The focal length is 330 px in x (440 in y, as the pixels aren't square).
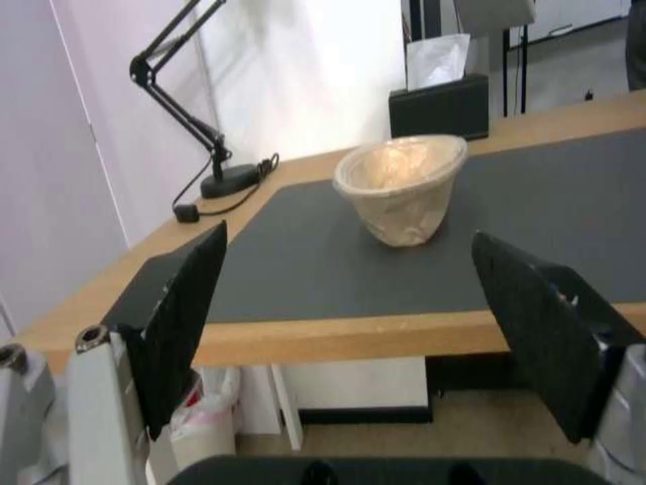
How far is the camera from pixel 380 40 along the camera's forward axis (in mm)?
806

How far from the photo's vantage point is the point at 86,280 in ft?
3.063

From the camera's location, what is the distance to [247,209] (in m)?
0.625

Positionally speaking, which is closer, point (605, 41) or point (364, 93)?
point (364, 93)

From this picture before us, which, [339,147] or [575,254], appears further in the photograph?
[339,147]

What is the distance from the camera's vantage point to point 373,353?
287 mm

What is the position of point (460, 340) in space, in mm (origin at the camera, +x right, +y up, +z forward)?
(112, -59, 266)

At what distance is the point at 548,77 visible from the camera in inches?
99.25

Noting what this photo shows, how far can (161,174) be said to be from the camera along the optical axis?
39.69 inches

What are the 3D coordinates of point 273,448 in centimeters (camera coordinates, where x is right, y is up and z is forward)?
(-18.1, -56.6, 121.0)

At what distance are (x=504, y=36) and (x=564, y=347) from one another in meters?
2.805

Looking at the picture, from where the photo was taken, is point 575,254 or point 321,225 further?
point 321,225

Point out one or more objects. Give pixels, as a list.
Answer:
- bowl (403, 184)

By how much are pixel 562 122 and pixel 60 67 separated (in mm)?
1252

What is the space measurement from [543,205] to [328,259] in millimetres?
260

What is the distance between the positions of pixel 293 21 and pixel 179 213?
18.41 inches

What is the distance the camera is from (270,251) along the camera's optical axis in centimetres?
44.9

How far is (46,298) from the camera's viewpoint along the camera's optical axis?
81.2 centimetres
